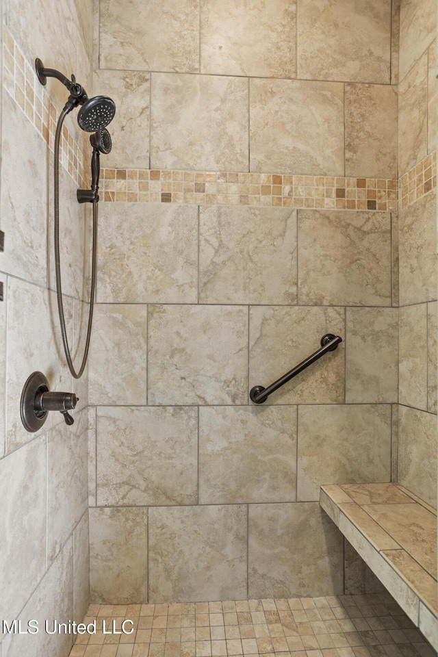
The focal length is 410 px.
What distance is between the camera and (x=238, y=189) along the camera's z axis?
1.75 meters

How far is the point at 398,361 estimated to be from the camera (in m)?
1.82

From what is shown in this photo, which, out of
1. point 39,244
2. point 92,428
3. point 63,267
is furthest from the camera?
point 92,428

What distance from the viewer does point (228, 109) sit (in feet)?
5.72

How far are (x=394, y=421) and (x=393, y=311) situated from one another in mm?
483

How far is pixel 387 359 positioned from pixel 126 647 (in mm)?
1491

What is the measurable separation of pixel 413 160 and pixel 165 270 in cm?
113

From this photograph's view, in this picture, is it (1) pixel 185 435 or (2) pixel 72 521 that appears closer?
(2) pixel 72 521

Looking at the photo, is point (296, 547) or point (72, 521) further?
point (296, 547)

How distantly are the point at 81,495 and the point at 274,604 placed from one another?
910 millimetres

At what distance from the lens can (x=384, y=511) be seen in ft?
5.08

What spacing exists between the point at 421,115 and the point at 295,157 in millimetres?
512

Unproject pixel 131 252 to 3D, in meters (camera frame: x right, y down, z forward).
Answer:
(-0.36, -0.32, 1.71)

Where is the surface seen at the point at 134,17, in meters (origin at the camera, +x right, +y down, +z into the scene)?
(-0.35, -1.28, 1.71)

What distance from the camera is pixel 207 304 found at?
1731 mm

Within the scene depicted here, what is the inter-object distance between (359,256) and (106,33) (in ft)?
4.60

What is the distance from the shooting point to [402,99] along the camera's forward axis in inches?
70.8

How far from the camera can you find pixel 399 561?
4.08 ft

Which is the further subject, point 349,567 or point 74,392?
point 349,567

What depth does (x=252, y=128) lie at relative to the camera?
1.75 metres

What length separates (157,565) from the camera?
1707 millimetres

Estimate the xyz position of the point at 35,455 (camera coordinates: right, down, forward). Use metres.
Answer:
(-0.49, 0.34, 1.11)

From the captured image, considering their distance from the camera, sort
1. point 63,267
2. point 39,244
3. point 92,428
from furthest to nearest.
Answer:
point 92,428 > point 63,267 > point 39,244
